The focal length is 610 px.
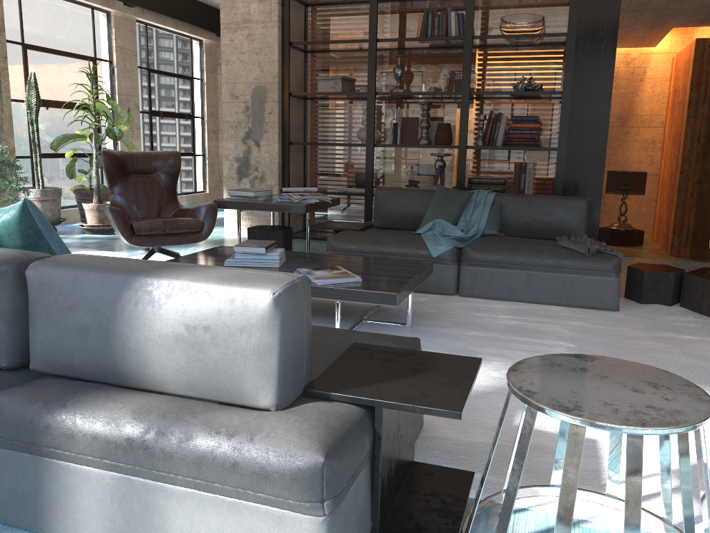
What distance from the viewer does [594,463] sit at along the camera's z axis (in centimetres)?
203

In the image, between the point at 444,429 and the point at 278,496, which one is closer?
the point at 278,496

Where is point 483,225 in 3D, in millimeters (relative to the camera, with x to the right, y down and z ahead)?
(945, -298, 4518)

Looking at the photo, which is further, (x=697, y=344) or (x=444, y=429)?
(x=697, y=344)

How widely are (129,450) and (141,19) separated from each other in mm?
8570

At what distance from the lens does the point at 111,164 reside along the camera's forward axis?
499 cm

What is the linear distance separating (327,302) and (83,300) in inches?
96.7

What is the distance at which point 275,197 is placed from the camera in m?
4.81

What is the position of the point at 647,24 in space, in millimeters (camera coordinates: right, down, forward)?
(3946, -3255, 8282)

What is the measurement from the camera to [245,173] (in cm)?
670

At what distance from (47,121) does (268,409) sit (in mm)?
7077

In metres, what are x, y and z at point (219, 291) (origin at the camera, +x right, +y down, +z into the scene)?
(-0.33, 0.06, 1.51)

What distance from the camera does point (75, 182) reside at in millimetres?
7836

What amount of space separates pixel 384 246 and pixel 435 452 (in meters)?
2.44

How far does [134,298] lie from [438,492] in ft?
3.39

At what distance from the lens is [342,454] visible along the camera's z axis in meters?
1.39

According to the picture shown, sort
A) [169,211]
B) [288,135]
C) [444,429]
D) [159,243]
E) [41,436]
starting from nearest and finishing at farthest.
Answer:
[41,436] < [444,429] < [159,243] < [169,211] < [288,135]

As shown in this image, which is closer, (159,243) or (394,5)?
(159,243)

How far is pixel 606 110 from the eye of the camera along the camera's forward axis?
556cm

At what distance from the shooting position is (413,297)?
4.24 metres

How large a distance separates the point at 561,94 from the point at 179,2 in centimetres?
614

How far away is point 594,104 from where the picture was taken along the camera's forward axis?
18.3ft

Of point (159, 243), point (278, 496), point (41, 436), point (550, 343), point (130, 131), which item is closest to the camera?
point (278, 496)
